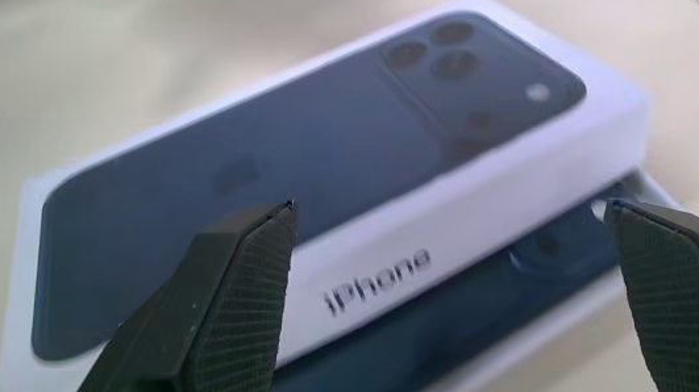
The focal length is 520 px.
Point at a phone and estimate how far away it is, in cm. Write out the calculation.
Location: (358, 129)
Edge pixels: (36, 285), (524, 43)
Size in the image = sqrt((524 - 36)**2 + (285 - 43)**2) = 545 px
Real size ~ 15.8 cm
Distance from the camera = focal length * real size / size in the image = 520 * 15.8 / 545 = 15.1 cm
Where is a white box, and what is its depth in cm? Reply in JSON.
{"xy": [449, 208], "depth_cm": 13.1}
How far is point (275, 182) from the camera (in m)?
0.141
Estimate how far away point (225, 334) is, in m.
0.066
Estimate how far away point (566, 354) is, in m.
0.144
